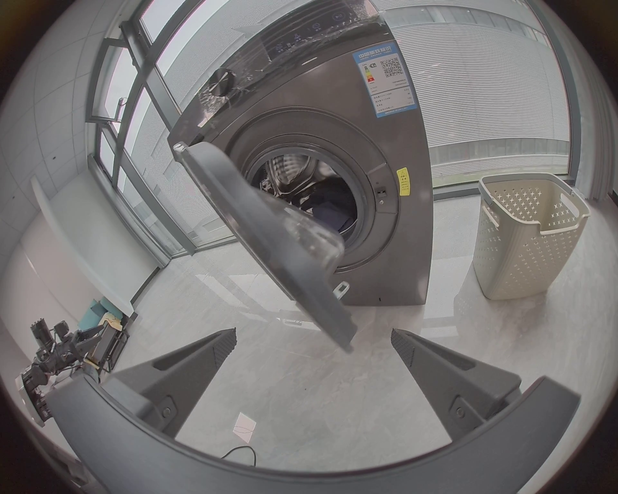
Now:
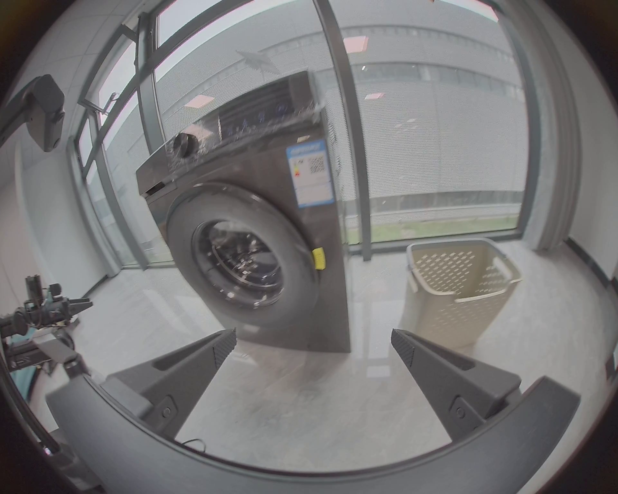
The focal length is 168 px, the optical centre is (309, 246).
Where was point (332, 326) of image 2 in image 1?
[410, 271]
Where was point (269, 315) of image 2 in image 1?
[338, 266]
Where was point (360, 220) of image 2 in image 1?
hidden
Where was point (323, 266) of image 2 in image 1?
[407, 192]
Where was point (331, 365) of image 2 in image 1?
[403, 320]
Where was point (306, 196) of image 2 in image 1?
[384, 104]
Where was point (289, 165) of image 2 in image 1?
[360, 70]
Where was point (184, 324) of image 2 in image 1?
[240, 295]
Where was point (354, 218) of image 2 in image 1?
hidden
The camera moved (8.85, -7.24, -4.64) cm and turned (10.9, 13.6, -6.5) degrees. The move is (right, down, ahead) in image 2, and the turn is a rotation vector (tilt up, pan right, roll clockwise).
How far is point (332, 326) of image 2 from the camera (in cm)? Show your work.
Same point in image 1: (410, 271)
Lens distortion: too large to triangulate
Estimated depth ≈ 49.3 cm
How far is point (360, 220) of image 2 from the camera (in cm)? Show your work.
Same point in image 1: hidden, so can't triangulate
Estimated depth ≈ 94.7 cm
